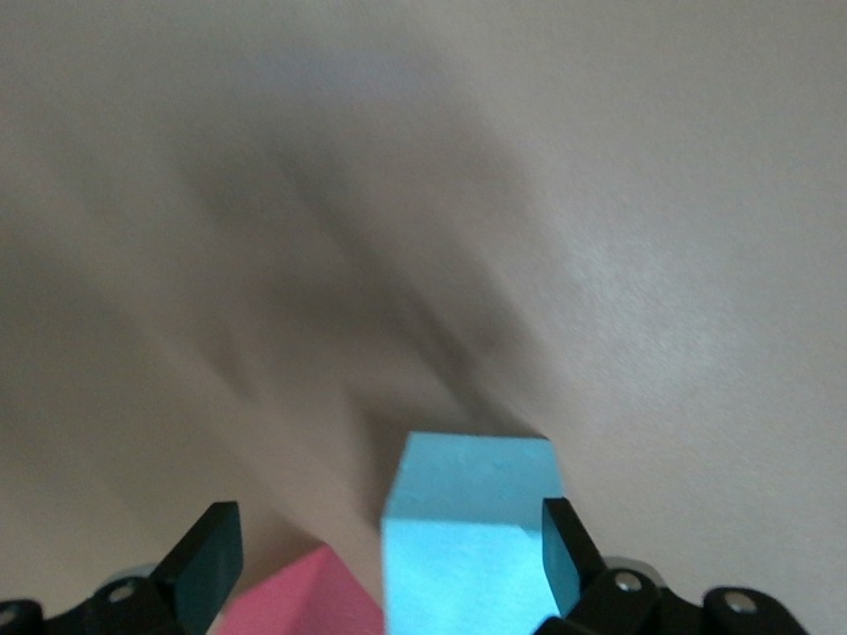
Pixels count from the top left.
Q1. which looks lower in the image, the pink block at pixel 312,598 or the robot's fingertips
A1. the pink block at pixel 312,598

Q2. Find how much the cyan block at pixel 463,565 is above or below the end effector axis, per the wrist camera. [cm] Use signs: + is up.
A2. -1.4

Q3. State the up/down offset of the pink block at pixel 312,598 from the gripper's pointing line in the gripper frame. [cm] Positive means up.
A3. -5.8

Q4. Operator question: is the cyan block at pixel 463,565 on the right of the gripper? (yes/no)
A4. yes

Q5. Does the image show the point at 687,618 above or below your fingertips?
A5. below

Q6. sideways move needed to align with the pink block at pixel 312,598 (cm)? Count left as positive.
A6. 3.5

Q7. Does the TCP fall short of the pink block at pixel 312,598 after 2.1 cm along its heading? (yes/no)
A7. yes

